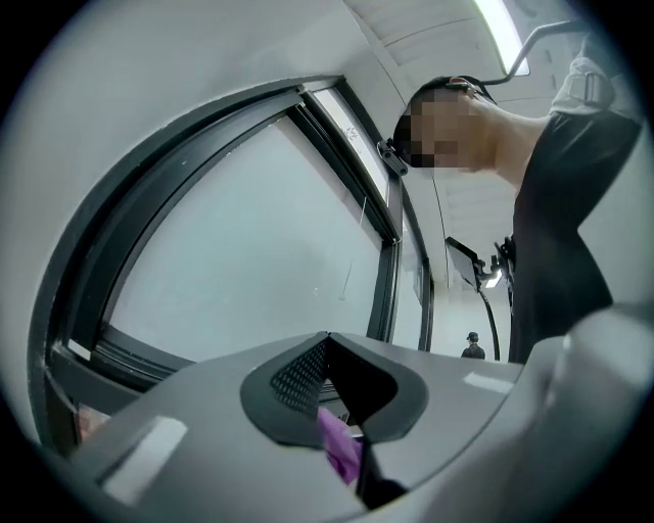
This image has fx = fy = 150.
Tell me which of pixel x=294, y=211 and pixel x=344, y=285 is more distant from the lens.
Pixel x=344, y=285.
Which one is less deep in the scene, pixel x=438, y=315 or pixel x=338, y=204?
Pixel x=338, y=204.
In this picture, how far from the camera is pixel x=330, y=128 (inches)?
19 inches.
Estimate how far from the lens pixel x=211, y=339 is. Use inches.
9 inches.
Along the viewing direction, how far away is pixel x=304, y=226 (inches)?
19 inches.
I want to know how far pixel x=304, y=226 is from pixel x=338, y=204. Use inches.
9 inches.
